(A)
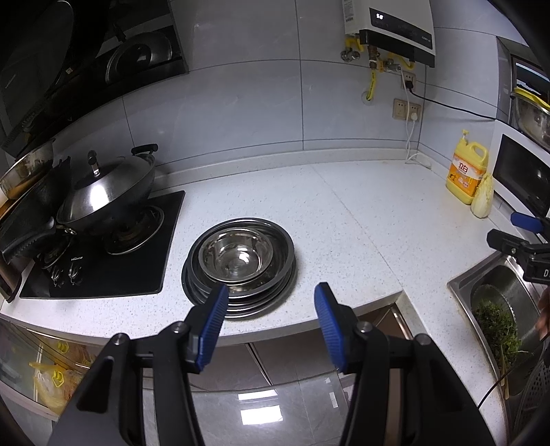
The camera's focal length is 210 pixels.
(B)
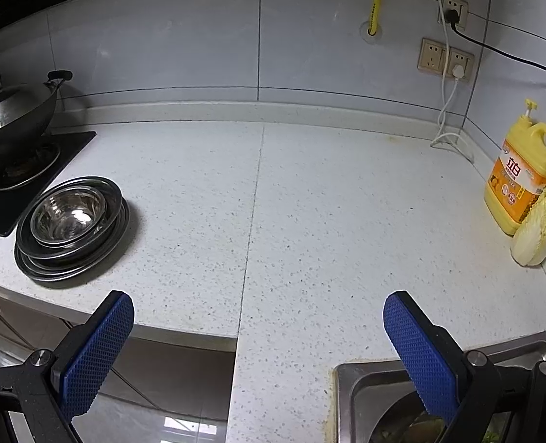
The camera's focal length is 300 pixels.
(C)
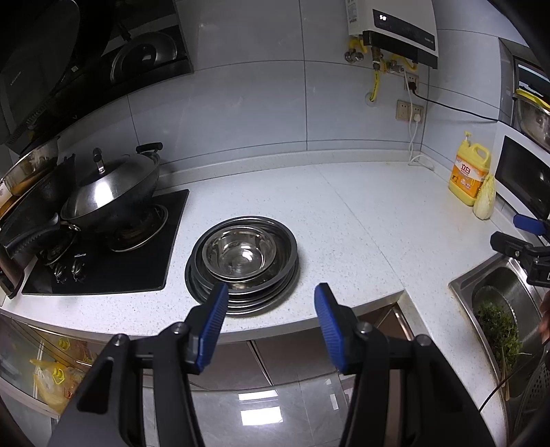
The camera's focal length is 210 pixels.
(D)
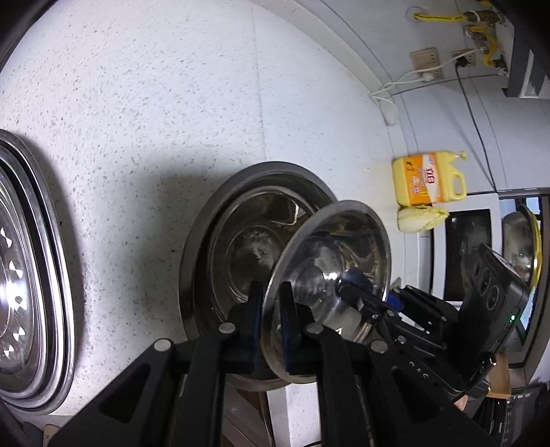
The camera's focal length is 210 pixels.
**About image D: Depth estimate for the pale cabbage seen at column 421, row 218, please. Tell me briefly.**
Depth: 476 mm.

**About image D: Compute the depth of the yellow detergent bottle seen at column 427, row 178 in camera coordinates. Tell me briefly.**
The camera is 461 mm from the yellow detergent bottle seen at column 427, row 178.

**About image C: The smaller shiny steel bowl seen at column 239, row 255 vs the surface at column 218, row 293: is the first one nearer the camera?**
no

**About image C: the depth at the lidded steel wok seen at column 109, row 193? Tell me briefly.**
Around 358 mm.

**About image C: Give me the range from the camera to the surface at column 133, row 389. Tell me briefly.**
48 mm, roughly.

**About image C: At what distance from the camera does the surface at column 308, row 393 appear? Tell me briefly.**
813 mm, roughly.

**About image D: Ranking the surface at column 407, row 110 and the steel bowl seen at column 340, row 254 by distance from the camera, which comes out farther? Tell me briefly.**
The surface at column 407, row 110 lies farther out.

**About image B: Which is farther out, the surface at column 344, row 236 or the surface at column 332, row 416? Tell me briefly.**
The surface at column 344, row 236 is more distant.

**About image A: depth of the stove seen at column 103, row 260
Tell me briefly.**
It's 432 mm away.

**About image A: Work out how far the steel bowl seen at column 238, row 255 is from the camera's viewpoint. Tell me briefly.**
Looks like 411 mm.

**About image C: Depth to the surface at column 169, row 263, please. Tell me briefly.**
Somewhere near 417 mm.

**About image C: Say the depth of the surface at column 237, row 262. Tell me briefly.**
I'd say 407 mm.

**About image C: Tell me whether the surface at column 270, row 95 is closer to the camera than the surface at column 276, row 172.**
yes

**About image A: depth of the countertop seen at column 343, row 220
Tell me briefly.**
Estimated at 499 mm.

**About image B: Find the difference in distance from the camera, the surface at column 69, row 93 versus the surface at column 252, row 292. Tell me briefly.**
312 mm farther.

